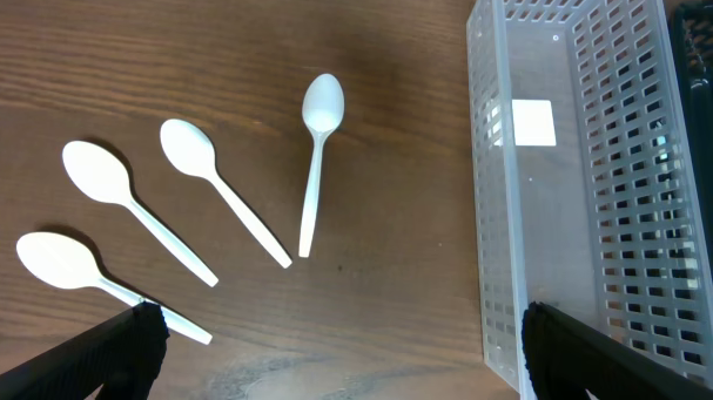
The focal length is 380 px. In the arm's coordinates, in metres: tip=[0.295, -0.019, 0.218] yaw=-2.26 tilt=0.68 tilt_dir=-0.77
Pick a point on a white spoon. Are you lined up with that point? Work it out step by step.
White spoon: pixel (187, 143)
Spot straight below the gripper: (320, 289)
Error right in the image ~ -0.119 m
Error up in the image ~ 0.122 m
Image right, in the arm's axes = (cos(yaw), sin(yaw)) = (cos(-2.26), sin(-2.26)) = (-0.636, -0.772)
Image up, in the arm's axes = (-sin(yaw), cos(yaw)) = (0.772, -0.636)
Move = error right * image right + error up * image up = -0.119 * (-0.636, -0.772) + 0.122 * (0.772, -0.636) = (0.170, 0.014) m
Target = tip + move = (0.295, -0.019) + (0.170, 0.014) = (0.465, -0.005) m
Distance to move = sqrt(0.170**2 + 0.014**2) = 0.171 m
Lined up (within 0.02 m)? 0.171 >= 0.02, so no
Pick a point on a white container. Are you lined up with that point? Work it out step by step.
White container: pixel (591, 239)
Spot straight below the gripper: (320, 289)
Error right in the image ~ 0.239 m
Error up in the image ~ 0.044 m
Image right, in the arm's axes = (cos(yaw), sin(yaw)) = (cos(-2.26), sin(-2.26)) = (-0.636, -0.772)
Image up, in the arm's axes = (-sin(yaw), cos(yaw)) = (0.772, -0.636)
Move = error right * image right + error up * image up = 0.239 * (-0.636, -0.772) + 0.044 * (0.772, -0.636) = (-0.118, -0.212) m
Target = tip + move = (0.295, -0.019) + (-0.118, -0.212) = (0.177, -0.231) m
Distance to move = sqrt((-0.118)**2 + (-0.212)**2) = 0.243 m
Lined up (within 0.02 m)? 0.243 >= 0.02, so no
